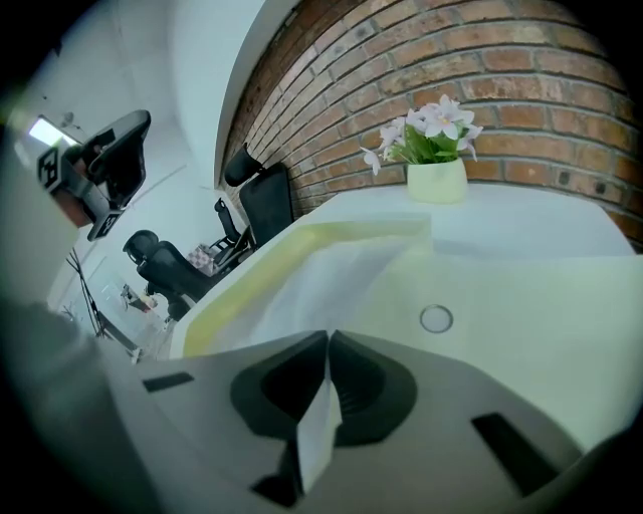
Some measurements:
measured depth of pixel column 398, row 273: 0.170m
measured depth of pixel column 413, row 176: 0.264m
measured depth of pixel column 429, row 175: 0.231m
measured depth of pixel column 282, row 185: 0.755m
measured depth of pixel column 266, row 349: 0.071m
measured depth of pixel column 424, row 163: 0.250m
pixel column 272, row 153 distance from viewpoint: 0.741m
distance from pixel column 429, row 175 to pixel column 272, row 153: 0.832m
